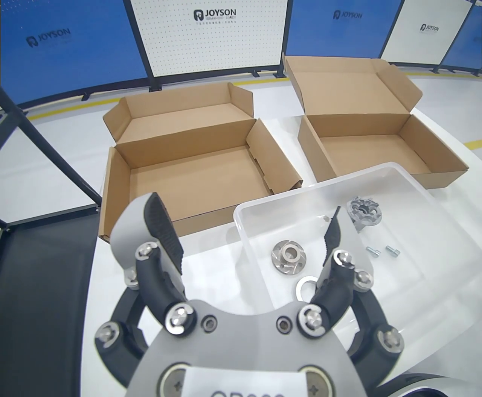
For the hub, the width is 5.6 cm.
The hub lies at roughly 30.4 cm from the camera.
